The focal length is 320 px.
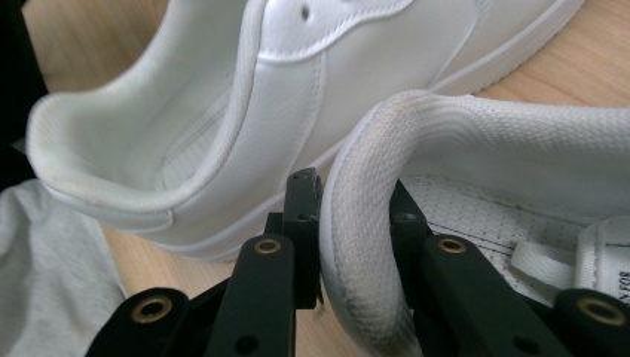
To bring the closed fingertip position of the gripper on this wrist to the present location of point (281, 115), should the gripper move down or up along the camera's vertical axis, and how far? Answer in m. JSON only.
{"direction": "up", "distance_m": 0.027}

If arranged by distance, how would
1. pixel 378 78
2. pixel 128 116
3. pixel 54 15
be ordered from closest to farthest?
pixel 378 78 → pixel 128 116 → pixel 54 15

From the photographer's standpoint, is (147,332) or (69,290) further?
(69,290)

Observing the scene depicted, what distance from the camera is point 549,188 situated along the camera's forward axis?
107mm

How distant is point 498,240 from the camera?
5.08 inches

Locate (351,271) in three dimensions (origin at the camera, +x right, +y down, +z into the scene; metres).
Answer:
(0.008, 0.020, 0.070)

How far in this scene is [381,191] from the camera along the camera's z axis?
79 millimetres

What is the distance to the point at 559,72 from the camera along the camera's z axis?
0.161 meters

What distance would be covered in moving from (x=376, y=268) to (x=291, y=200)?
0.029 meters

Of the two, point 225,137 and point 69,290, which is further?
point 69,290

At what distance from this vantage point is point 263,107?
0.102 meters

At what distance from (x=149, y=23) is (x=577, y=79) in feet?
0.993

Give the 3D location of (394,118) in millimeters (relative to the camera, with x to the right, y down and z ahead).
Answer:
(21, -15, 83)

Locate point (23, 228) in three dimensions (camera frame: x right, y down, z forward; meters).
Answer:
(-0.203, 0.035, 0.223)

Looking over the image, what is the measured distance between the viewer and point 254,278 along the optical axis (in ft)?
0.202

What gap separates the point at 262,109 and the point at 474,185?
0.282 feet

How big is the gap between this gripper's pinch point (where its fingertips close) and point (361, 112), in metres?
0.033

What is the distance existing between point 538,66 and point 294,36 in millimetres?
142

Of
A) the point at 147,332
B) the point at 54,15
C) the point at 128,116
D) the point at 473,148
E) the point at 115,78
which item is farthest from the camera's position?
the point at 54,15

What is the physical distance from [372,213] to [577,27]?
17.4 cm

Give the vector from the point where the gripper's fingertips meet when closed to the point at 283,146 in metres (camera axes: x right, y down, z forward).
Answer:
(-0.020, -0.018, 0.004)

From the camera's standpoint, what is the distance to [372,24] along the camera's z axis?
10.3 cm

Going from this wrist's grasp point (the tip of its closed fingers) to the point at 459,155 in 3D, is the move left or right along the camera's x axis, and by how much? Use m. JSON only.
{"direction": "right", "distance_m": 0.039}

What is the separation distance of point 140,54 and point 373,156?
258mm

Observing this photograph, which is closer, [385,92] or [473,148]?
[473,148]

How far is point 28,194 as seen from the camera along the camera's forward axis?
0.238m

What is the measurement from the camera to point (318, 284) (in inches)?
3.12
